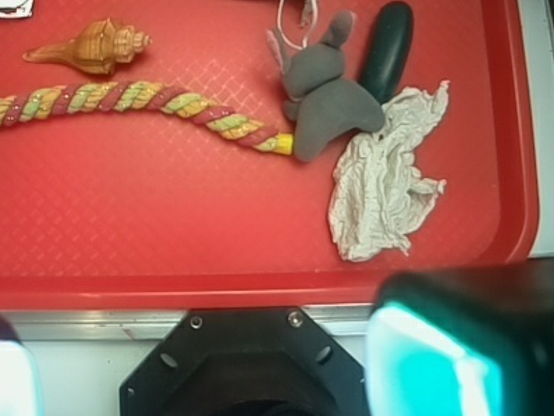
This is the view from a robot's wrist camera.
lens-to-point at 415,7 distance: 32.7 centimeters
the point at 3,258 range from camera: 27.8 centimeters
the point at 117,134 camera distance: 29.1 centimeters
